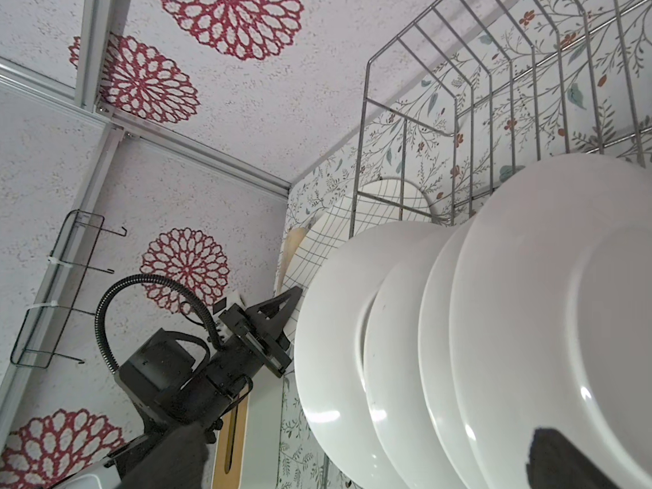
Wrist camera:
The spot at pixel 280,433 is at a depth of 0.642 m.
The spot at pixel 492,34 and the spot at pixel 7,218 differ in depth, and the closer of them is the spot at pixel 492,34.
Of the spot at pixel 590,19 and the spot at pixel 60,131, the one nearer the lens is the spot at pixel 590,19.
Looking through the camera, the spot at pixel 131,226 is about 0.798 m away.
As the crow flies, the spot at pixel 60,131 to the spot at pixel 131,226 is 0.200 m.
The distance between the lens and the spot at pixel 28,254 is 0.704 m.
